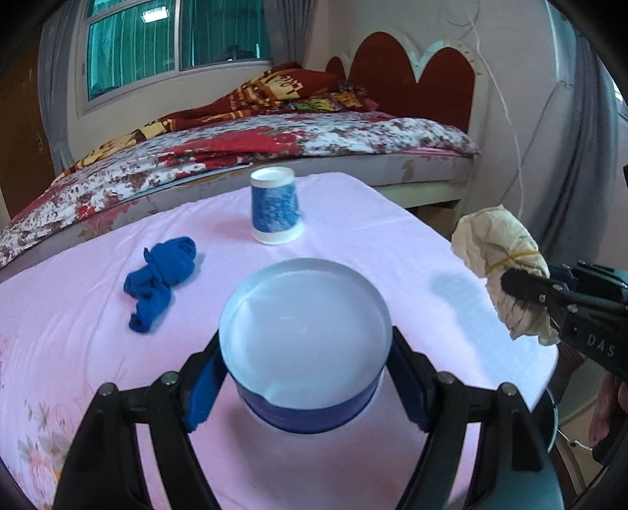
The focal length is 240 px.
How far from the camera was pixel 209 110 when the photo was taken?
112.1 cm

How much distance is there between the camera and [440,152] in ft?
2.225

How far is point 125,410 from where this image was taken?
2.14 inches

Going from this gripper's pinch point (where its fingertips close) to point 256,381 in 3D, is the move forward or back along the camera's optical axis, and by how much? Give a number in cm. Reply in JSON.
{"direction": "back", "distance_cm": 5.2}

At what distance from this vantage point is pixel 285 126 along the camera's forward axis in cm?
60.4

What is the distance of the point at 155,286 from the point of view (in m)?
0.216

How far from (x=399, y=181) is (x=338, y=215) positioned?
440 mm

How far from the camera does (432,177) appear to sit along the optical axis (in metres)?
0.720

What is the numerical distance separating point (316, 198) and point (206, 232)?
7.61 inches

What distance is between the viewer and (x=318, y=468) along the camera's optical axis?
0.389 feet

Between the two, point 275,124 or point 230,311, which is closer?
point 230,311

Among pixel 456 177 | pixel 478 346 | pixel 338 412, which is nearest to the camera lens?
pixel 338 412

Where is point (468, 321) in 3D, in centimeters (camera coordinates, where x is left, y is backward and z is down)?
(-16.6, -20.1, 5.6)

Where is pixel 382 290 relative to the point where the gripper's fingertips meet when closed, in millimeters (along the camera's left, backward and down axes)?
(-79, -110, -11)

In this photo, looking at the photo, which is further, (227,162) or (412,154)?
(412,154)

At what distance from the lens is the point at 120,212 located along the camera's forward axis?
1.285 ft

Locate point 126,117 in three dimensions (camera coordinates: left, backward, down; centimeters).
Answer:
(133.8, -114.1, -111.2)

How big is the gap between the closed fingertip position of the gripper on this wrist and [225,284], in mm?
152

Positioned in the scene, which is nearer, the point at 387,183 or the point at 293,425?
the point at 293,425

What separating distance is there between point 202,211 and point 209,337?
263 millimetres

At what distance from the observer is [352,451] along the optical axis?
127 mm

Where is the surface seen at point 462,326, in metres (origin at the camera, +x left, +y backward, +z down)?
(-0.155, -0.197, 0.060)

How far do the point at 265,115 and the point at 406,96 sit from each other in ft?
2.438

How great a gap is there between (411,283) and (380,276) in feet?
0.120

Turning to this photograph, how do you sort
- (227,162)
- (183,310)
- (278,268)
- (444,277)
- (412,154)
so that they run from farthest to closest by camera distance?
1. (412,154)
2. (227,162)
3. (444,277)
4. (183,310)
5. (278,268)

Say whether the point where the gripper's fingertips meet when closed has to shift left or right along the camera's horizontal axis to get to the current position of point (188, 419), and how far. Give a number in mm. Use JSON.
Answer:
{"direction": "left", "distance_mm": 38}

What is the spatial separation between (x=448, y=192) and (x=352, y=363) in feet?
3.244
